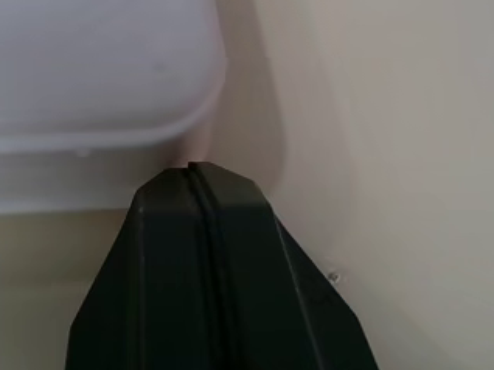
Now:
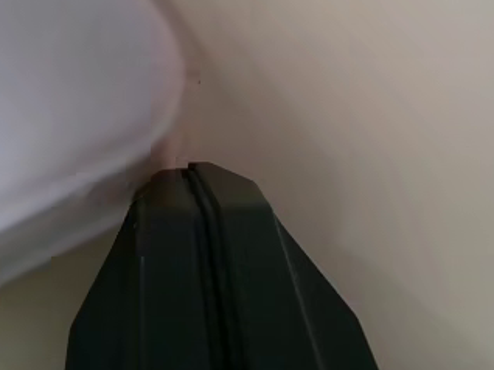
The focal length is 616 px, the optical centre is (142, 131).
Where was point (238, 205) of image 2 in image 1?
on the gripper
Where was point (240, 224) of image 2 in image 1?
on the gripper
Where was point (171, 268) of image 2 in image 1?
on the gripper
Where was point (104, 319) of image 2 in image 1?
on the gripper
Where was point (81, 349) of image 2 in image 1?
on the gripper
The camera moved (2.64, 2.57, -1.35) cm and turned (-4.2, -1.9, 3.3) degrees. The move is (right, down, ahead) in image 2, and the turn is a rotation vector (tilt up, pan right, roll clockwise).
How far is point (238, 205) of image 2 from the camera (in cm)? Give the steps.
Match in image 1: it moves with the camera, so can't triangulate
Depth ≈ 7.3 cm
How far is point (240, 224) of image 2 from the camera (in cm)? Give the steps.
Match in image 1: it moves with the camera, so can't triangulate
Depth ≈ 7.0 cm
